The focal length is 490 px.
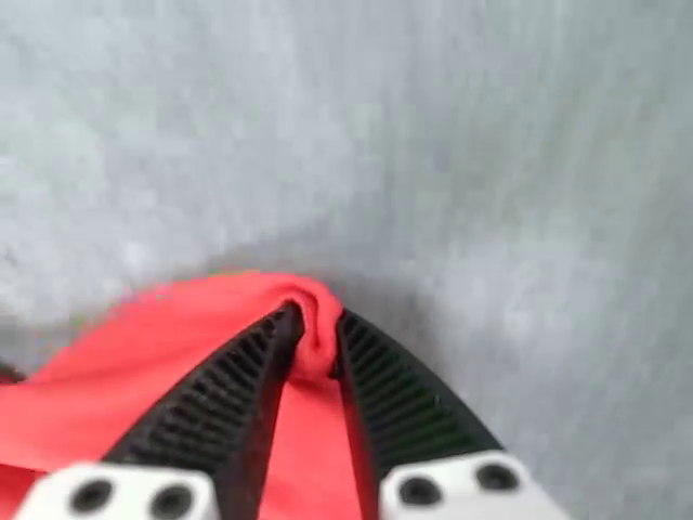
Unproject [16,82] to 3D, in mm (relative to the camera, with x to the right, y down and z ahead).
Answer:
(-89, -47, 135)

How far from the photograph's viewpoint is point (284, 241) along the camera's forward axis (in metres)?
0.147

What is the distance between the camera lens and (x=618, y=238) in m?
0.143

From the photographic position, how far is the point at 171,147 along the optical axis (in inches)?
5.50

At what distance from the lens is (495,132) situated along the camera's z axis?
5.28 inches

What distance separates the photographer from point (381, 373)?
0.104 meters

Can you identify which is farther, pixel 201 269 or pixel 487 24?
pixel 201 269

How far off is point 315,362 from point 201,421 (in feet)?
0.141

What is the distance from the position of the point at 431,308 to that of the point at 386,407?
0.063 meters

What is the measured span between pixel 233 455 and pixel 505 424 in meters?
0.114

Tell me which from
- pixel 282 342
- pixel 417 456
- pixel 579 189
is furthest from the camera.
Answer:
pixel 579 189

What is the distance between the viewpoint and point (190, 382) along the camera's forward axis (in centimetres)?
9.7

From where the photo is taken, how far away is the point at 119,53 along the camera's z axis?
0.432ft

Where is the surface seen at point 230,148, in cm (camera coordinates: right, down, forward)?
(-3.1, -3.0, 13.9)

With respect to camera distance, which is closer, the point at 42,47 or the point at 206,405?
the point at 206,405

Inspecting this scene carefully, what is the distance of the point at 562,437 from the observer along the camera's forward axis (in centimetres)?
16.6

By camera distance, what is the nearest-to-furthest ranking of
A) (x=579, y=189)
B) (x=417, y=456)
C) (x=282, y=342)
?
(x=417, y=456)
(x=282, y=342)
(x=579, y=189)

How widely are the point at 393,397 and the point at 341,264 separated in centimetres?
5.9

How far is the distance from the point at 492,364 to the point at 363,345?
0.064m

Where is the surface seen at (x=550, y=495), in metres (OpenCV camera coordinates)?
(0.074, 0.085, 0.174)

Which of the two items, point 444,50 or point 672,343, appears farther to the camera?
point 672,343

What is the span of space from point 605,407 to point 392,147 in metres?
0.111

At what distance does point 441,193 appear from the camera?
0.141m
